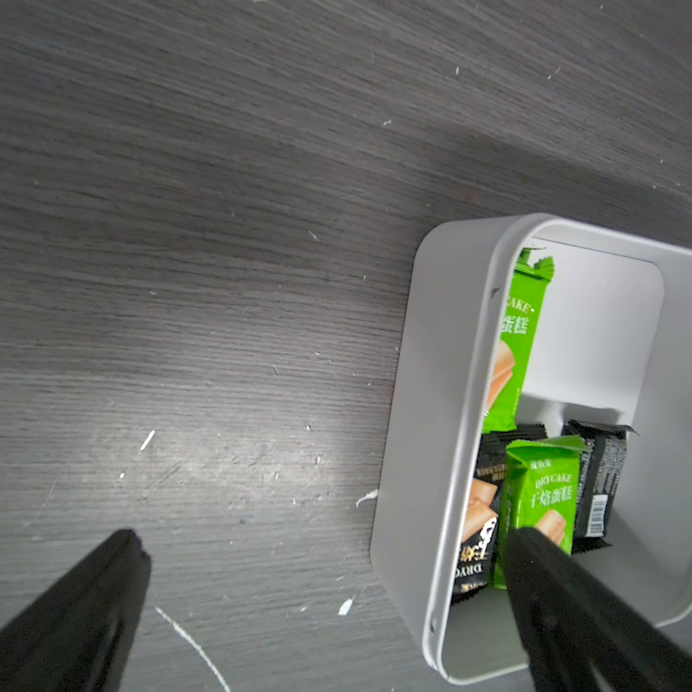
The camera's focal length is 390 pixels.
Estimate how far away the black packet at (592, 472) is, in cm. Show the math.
Physical size: about 7.6 cm
Edges: (585, 550), (598, 424)
Size in pixels = sqrt((598 - 585)^2 + (550 - 424)^2) = 127 px
Depth = focal length * physical size / size in pixels = 390 * 7.6 / 127 = 23.3 cm
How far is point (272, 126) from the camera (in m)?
0.154
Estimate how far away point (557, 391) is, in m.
0.227
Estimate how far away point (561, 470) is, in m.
0.191
